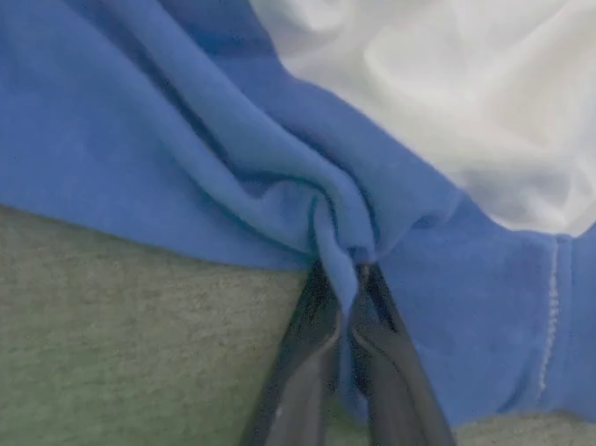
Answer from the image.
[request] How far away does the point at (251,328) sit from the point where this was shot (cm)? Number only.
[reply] 8.3
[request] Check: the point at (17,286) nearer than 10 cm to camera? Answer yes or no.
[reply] yes
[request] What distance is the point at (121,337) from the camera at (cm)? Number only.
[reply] 7.7
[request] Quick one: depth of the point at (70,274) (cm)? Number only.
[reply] 7.8
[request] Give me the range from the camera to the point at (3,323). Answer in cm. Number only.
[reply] 7.4
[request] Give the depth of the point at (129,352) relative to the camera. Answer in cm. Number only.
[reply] 7.7
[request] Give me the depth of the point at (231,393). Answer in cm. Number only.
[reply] 7.8
